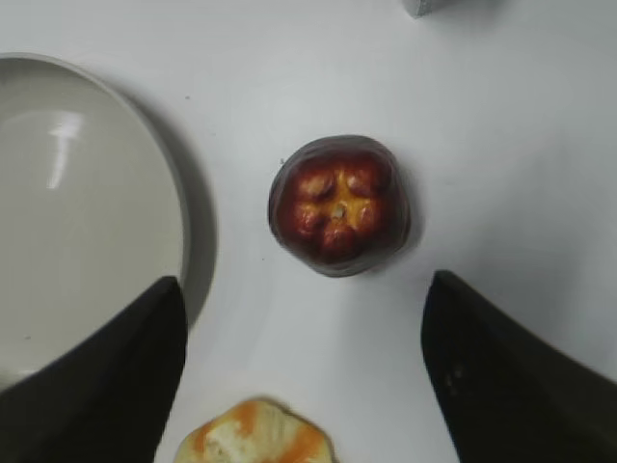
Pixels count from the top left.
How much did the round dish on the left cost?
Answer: Can't tell from the photo
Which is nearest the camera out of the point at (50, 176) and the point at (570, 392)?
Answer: point at (570, 392)
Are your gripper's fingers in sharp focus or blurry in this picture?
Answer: Blurry
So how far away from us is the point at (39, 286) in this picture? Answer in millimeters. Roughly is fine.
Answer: 291
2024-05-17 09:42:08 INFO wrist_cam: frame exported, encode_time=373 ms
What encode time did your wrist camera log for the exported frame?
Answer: The logged encode time was 373 ms.
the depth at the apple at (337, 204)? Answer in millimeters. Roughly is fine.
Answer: 194
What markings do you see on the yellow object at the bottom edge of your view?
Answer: Orange patches
